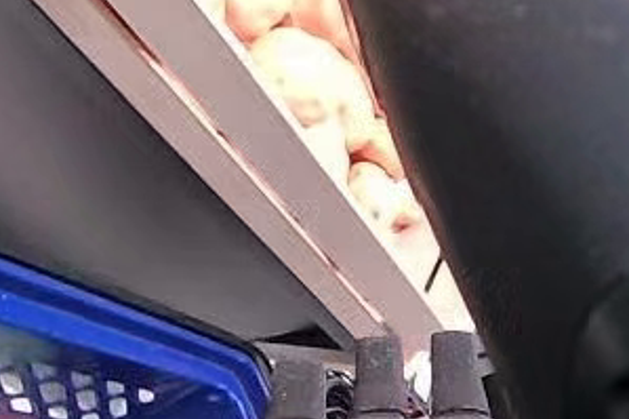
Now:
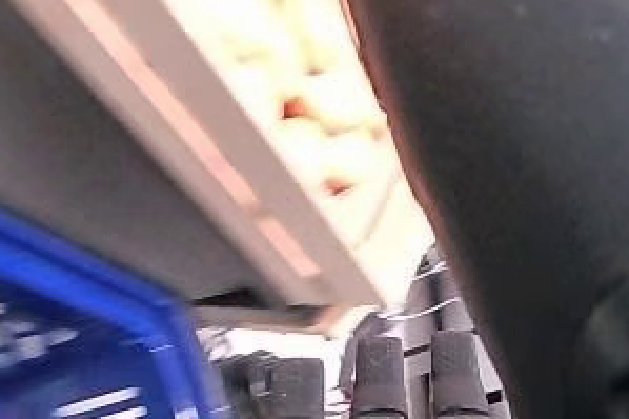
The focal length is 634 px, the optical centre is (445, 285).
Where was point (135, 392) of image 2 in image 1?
out of view
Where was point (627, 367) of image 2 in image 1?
on the gripper
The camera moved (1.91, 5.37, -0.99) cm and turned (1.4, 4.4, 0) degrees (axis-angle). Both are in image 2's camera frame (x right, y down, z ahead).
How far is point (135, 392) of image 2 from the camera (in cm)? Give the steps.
Same point in image 1: out of view, so can't triangulate
Estimated depth ≈ 47.9 cm
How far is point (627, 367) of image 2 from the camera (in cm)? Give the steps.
Same point in image 1: it moves with the camera, so can't triangulate
Estimated depth ≈ 5.4 cm
